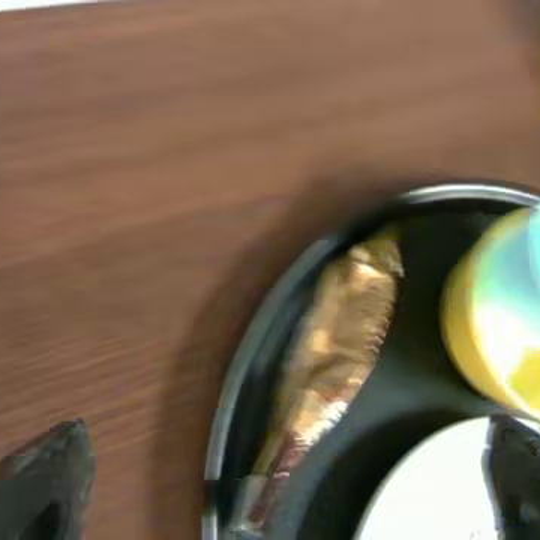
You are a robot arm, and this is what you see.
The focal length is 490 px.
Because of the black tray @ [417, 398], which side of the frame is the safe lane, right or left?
left
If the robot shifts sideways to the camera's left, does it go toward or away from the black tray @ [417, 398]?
away from
